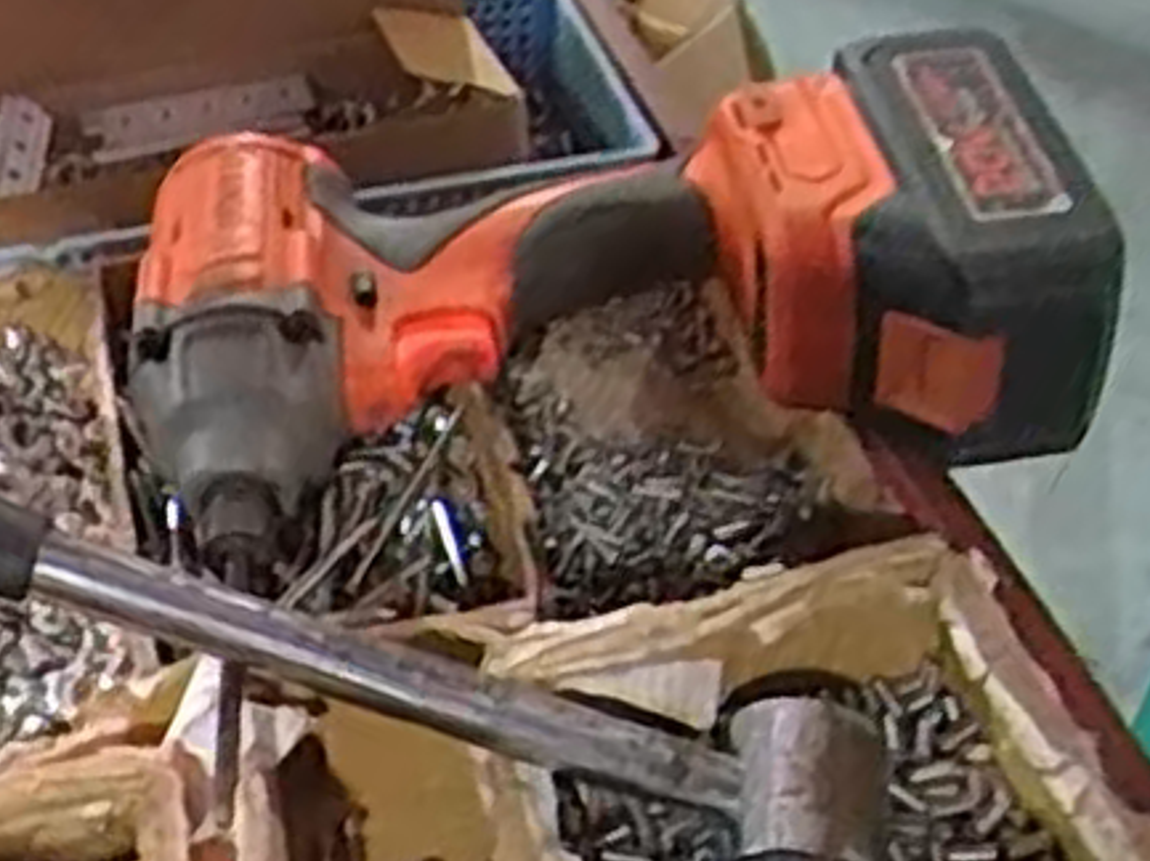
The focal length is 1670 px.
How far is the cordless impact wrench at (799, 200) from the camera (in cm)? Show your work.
Edges: (130, 346), (1119, 225)
Actual size parallel to the image plane: about 26.7 cm
Size in the image = sqrt((1119 - 130)^2 + (346 - 225)^2) = 996 px
Depth = focal length * actual size / size in the image = 1670 * 26.7 / 996 = 44.8 cm
